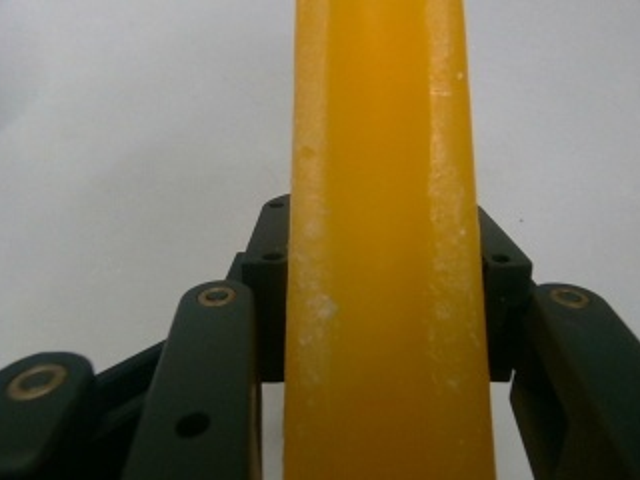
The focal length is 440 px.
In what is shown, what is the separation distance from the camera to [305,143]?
79mm

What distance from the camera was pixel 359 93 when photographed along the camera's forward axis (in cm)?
7.9

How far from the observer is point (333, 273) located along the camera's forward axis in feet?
0.238

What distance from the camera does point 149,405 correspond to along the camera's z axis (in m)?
0.056

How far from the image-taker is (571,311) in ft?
0.235

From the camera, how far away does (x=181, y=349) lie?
2.59 inches

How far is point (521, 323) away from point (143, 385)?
0.224ft

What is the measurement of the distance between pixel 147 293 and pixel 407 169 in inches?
5.02

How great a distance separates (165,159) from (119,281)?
5.2 centimetres

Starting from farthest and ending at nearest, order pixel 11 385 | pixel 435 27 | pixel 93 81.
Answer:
pixel 93 81 → pixel 435 27 → pixel 11 385

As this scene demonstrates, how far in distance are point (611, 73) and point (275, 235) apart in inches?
7.79

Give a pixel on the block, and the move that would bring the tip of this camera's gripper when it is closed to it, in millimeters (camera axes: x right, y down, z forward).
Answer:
(387, 249), offset (1, 6, -35)

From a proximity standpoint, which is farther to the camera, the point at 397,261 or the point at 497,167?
the point at 497,167

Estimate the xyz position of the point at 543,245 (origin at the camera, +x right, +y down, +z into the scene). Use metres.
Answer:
(0.094, 0.002, 0.178)

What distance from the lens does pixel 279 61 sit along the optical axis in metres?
0.195

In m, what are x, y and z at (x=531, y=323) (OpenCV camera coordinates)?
(0.038, 0.015, 0.075)

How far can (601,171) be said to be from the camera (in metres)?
0.187

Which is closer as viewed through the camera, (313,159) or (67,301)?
(313,159)
